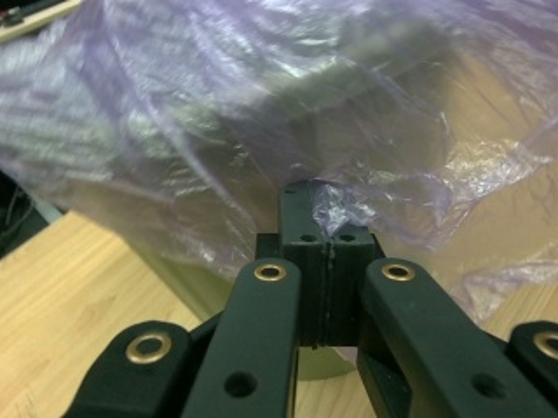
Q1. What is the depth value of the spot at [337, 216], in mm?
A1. 99mm

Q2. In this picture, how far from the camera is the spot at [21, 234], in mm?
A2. 1650mm

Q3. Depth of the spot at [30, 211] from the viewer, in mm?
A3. 1755mm

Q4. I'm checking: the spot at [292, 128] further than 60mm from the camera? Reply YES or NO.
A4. YES

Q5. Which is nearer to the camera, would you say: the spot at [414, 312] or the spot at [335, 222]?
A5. the spot at [414, 312]

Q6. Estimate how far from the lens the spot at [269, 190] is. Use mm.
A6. 121mm

